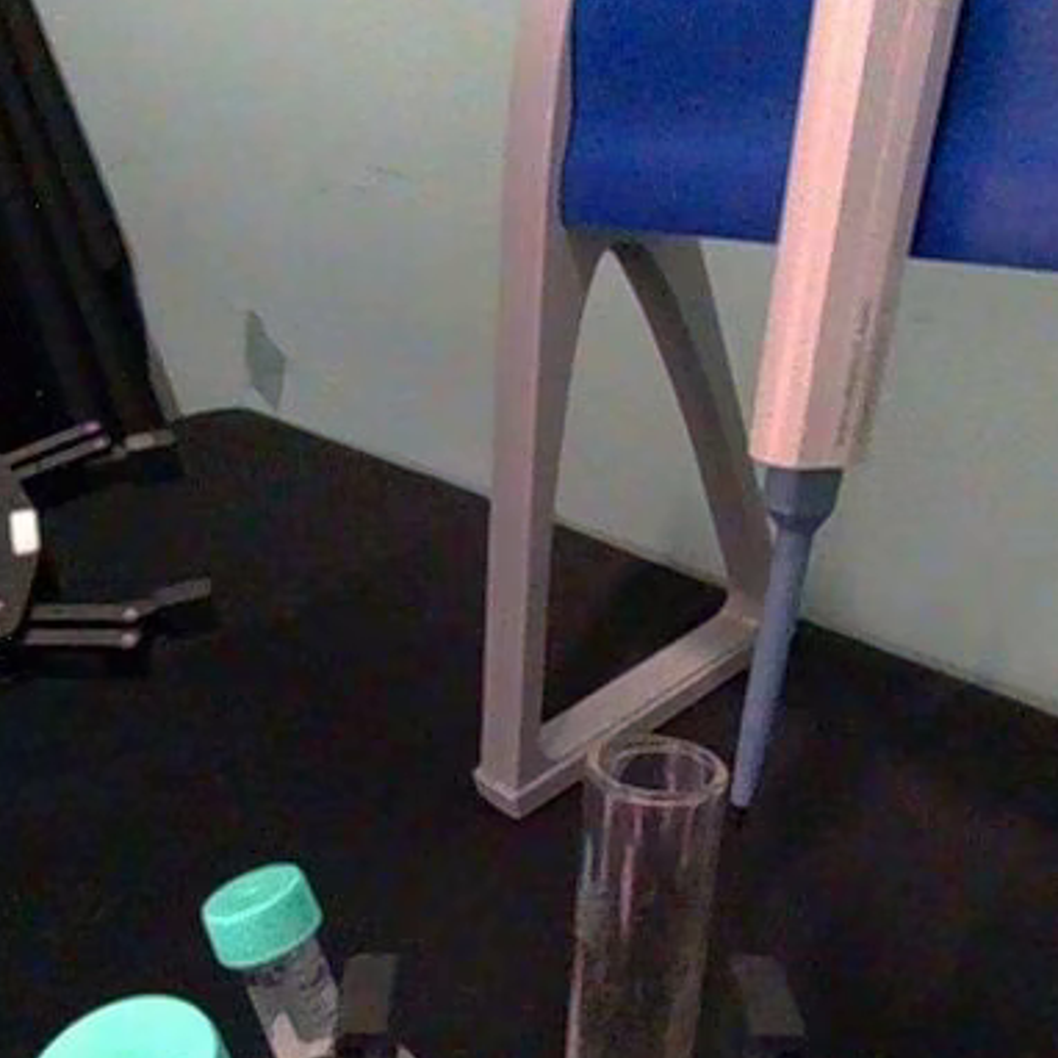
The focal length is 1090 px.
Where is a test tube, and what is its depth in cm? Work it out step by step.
Position in the image: (638, 987)
Opposite edges: (572, 971), (702, 982)
Span in the image = sqrt((702 - 572)**2 + (982 - 971)**2) = 130 px
True span ~ 1.8 cm
Depth = focal length * true span / span in the image = 1090 * 1.8 / 130 = 15.1 cm
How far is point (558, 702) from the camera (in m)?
0.468
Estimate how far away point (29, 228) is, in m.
0.875
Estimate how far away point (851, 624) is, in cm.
47.7
